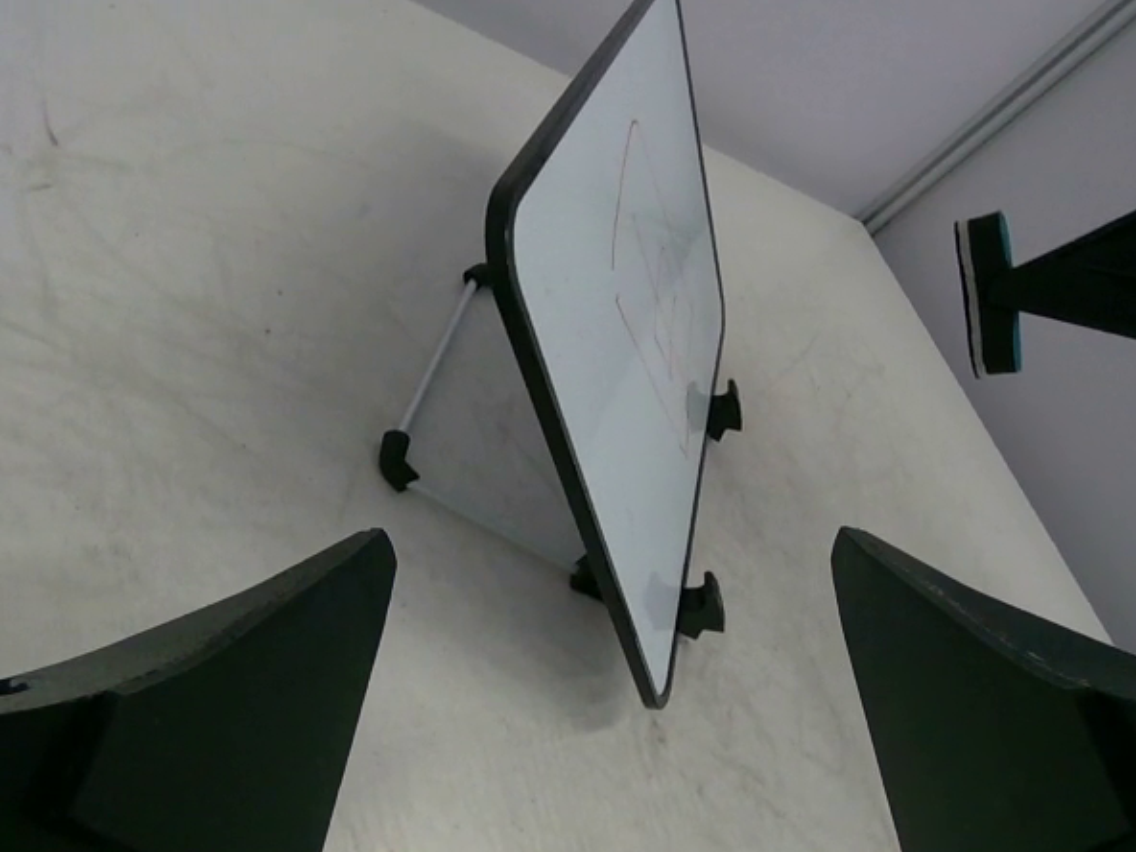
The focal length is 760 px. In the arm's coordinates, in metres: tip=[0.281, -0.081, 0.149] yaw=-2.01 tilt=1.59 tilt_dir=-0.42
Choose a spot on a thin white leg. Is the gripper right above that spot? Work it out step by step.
Thin white leg: at (444, 344)
Where the gripper would land: (347, 749)
Error right in the image: about 0.000 m
Error up in the image: about 0.190 m
Image right, in the arm's axes = (cos(yaw), sin(yaw)) = (cos(-2.01), sin(-2.01)) = (-0.425, -0.905)
Image up, in the arm's axes = (-sin(yaw), cos(yaw)) = (0.905, -0.425)
Move = error right * image right + error up * image up = 0.000 * (-0.425, -0.905) + 0.190 * (0.905, -0.425) = (0.172, -0.081) m
Target = tip + move = (0.281, -0.081) + (0.172, -0.081) = (0.453, -0.162) m
Length of the move = sqrt(0.172^2 + (-0.081)^2) = 0.190 m
Lined up (within 0.02 m)? 0.190 >= 0.02, so no
